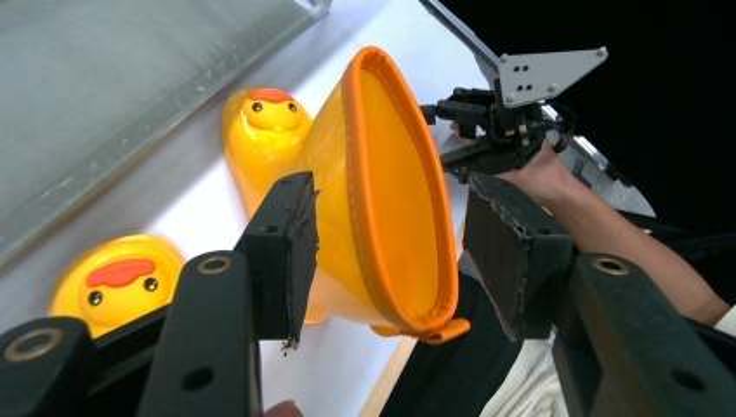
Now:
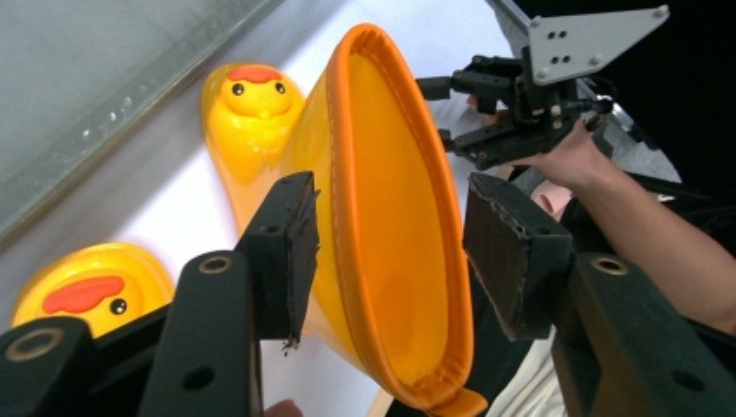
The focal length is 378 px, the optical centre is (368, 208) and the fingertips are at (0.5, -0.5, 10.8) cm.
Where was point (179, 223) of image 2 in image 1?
[198, 221]
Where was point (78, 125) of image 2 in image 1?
[117, 135]
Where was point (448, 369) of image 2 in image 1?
[439, 307]
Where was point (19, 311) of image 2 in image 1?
[62, 289]
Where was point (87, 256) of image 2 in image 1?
[119, 245]
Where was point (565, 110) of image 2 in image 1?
[530, 129]
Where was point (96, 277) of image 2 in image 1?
[130, 259]
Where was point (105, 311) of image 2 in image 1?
[140, 287]
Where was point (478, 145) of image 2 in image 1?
[460, 161]
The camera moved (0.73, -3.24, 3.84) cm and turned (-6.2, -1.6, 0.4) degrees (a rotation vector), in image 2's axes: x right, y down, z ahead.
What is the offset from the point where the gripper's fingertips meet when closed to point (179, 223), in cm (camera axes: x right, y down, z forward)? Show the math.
In image 1: (198, 221)
Lens distortion: small
With the camera's turn undone = (198, 221) rotated by (6.2, 1.6, -0.4) degrees = (210, 181)
Shift in y = 181 - 223 = -42 px
Pixels from centre = 181 - 208 = -27 px
Depth = (focal length × move down - pixels from centre × move ahead) / shift = (378 × (-3.24) - (-27) × 3.84) / (-42) = (-1224.72 - (-103.68)) / (-42) = -1121.04 / (-42) = 26.7 cm
Right of the camera = (x - centre x) × depth / focal length = (179 - 368) × 26.7 / 378 = -13.3 cm
Down from the camera = (y - centre y) × depth / focal length = (223 - 208) × 26.7 / 378 = 1.1 cm
Offset = (right, down, depth) - fingertips = (-13.3, 1.1, 26.7) - (0.5, -0.5, 10.8) = (-13.8, 1.6, 15.9) cm
If I closed now, would that point be between the fingertips? no
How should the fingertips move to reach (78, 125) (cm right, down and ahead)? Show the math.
In image 1: (117, 135)
Lens distortion: small
With the camera's turn undone = (117, 135) rotated by (6.2, 1.6, -0.4) degrees = (125, 95)
Shift in x = 125 - 78 = 47 px
Pixels from centre = 125 - 368 = -243 px
Depth = (focal length × move right - pixels from centre × move ahead) / shift = (378 × 0.73 - (-243) × 3.84) / 47 = (275.94 - (-933.12)) / 47 = 1209.06 / 47 = 25.7 cm
Right of the camera ≈ -19.9 cm
Down from the camera ≈ -5.7 cm
Offset = (right, down, depth) - fingertips = (-19.9, -5.7, 25.7) - (0.5, -0.5, 10.8) = (-20.4, -5.2, 14.9) cm
If I closed now, would that point be between the fingertips? no
